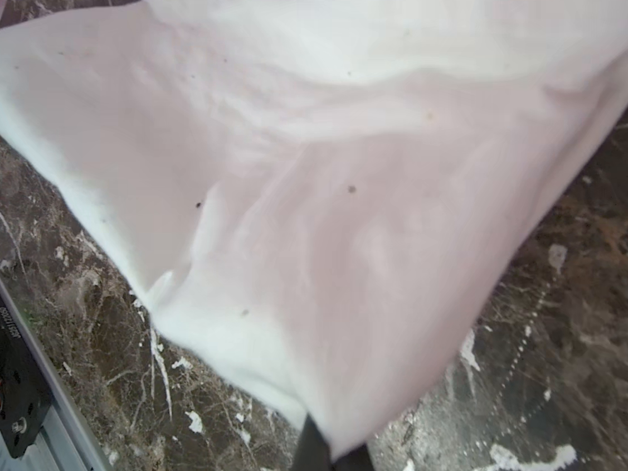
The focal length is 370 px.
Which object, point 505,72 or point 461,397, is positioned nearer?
point 505,72

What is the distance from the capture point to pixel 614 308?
0.15 m

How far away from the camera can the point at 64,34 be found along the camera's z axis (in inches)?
8.45

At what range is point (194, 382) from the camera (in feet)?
0.89

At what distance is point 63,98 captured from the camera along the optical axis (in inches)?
7.70

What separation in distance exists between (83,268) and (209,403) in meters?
0.18

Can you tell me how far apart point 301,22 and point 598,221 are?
171 mm

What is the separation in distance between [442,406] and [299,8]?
0.21 m

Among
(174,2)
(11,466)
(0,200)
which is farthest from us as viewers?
(0,200)

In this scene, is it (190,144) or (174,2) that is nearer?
(190,144)

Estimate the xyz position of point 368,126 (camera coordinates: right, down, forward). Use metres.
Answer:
(0.026, -0.048, 0.172)

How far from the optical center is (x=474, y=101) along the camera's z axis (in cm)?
15.6

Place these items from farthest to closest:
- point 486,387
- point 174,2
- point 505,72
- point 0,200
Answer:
point 0,200 → point 174,2 → point 486,387 → point 505,72

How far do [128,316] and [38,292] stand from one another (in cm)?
14.0

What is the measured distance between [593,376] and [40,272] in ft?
1.47

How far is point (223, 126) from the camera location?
204mm

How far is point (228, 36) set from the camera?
0.23m

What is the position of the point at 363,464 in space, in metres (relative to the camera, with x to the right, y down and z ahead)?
(0.010, 0.041, 0.075)

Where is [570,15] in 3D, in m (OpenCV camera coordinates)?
(0.104, -0.083, 0.144)

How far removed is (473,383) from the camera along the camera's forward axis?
180 mm

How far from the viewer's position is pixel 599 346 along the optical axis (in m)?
0.16

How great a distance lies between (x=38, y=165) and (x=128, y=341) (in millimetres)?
170

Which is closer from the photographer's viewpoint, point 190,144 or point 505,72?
point 505,72
